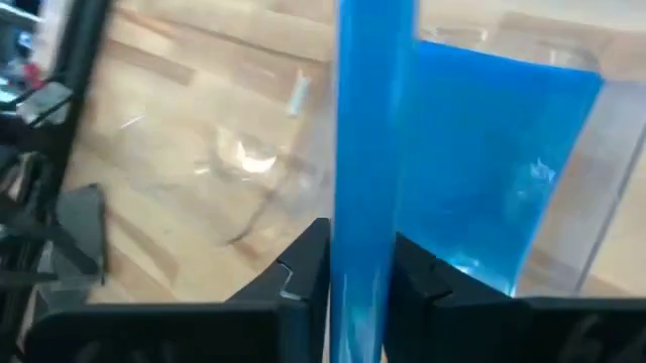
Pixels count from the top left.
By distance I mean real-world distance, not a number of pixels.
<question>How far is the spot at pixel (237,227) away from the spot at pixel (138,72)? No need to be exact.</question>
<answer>roughly 257 mm</answer>
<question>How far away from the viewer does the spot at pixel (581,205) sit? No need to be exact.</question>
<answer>roughly 228 mm</answer>
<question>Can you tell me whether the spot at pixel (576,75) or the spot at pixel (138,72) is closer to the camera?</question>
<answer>the spot at pixel (576,75)</answer>
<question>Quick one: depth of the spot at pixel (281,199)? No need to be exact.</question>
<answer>roughly 334 mm</answer>
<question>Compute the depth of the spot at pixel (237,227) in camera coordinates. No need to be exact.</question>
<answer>roughly 357 mm</answer>
